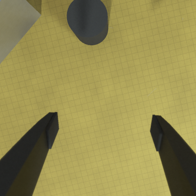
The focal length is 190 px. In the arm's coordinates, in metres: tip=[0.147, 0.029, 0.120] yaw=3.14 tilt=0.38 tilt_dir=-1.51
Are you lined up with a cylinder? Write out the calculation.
Cylinder: at (88, 21)
Spot straight below the gripper: (107, 102)
Gap right in the image ~ -0.023 m
Gap up in the image ~ 0.092 m
Image right, in the arm's axes = (cos(yaw), sin(yaw)) = (cos(3.14), sin(3.14)) = (-1.000, 0.002)
Image up, in the arm's axes = (-sin(yaw), cos(yaw)) = (-0.002, -1.000)
Move = gap right * image right + gap up * image up = -0.023 * (-1.000, 0.002) + 0.092 * (-0.002, -1.000) = (0.023, -0.092) m
New position = tip + move = (0.147, 0.029) + (0.023, -0.092) = (0.170, -0.063) m
Distance to move = sqrt(0.023**2 + (-0.092)**2) = 0.095 m
Lined up (within 0.02 m)? 0.095 >= 0.02, so no
